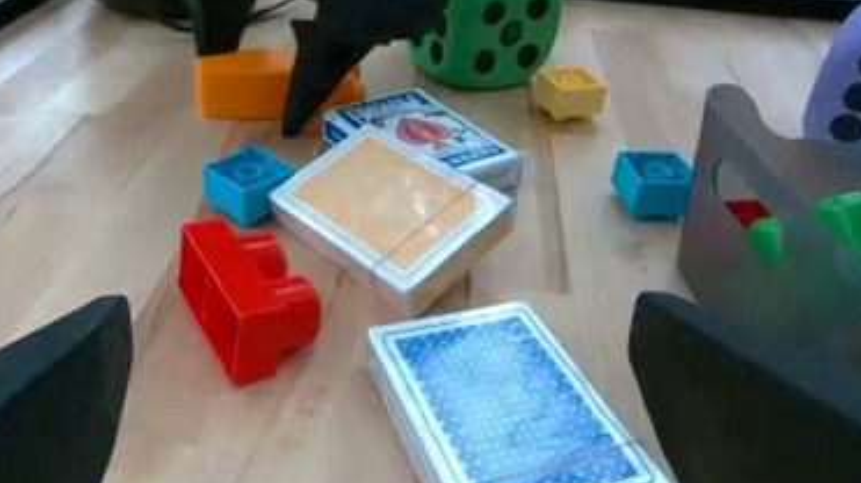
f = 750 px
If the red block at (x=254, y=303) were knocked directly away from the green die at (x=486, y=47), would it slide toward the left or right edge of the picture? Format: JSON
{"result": "left"}
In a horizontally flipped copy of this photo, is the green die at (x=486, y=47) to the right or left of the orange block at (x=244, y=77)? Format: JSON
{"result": "left"}
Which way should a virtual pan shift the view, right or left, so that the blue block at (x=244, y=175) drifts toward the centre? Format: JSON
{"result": "left"}
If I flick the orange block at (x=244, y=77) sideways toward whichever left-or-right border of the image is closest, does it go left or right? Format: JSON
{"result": "left"}
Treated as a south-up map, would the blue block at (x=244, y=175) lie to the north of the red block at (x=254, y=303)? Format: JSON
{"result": "no"}
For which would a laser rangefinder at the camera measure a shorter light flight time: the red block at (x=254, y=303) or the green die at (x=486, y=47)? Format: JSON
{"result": "the red block"}
